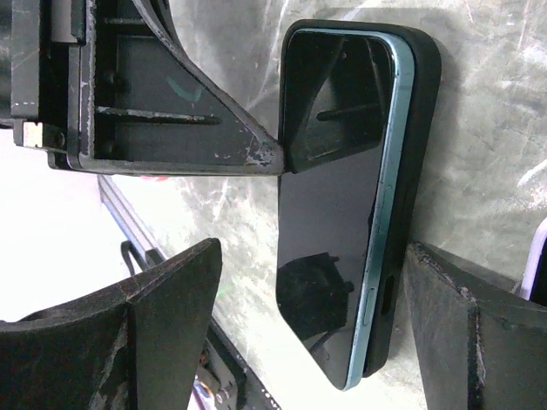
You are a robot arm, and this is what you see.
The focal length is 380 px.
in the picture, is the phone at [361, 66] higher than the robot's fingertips yes
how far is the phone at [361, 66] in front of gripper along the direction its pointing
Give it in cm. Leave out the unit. 3.1
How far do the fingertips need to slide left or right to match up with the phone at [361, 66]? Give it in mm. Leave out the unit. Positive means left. -17
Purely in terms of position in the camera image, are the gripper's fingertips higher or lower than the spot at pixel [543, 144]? lower
